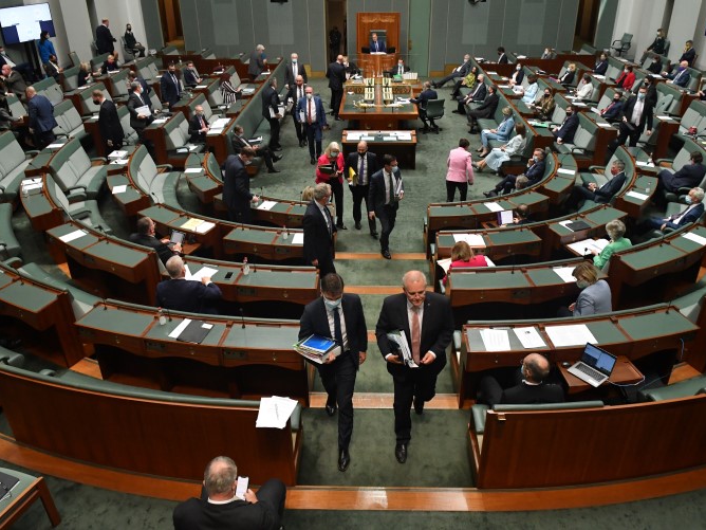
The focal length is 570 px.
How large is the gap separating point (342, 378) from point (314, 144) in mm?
8896

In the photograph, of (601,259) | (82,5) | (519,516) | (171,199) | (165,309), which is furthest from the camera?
(82,5)

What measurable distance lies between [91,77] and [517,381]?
1445cm

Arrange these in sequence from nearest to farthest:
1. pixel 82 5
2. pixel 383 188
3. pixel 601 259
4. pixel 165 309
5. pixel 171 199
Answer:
pixel 165 309
pixel 601 259
pixel 383 188
pixel 171 199
pixel 82 5

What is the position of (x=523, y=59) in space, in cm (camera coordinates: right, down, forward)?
(557, -669, 1825)

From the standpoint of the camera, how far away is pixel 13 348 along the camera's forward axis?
608cm

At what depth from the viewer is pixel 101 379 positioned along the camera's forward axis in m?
5.60

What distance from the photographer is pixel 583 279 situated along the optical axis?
5.53 metres

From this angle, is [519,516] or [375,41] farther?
[375,41]

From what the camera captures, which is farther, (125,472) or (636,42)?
(636,42)

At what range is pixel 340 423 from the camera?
4392 millimetres

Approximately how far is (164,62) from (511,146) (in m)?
12.6

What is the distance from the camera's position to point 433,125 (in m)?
14.0

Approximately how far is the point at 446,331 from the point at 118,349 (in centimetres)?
324

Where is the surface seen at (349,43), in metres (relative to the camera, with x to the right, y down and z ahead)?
(-0.13, -7.92, 20.28)

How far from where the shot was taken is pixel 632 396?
4.61 m

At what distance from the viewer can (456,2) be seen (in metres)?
19.5

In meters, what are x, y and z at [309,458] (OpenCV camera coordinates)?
(-0.36, 1.58, 4.63)

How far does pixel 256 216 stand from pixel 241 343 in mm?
3785

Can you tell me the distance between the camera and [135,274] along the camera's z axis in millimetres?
6358

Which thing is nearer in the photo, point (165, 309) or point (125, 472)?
point (125, 472)

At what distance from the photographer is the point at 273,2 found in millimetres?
19740

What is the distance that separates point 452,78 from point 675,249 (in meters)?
12.1
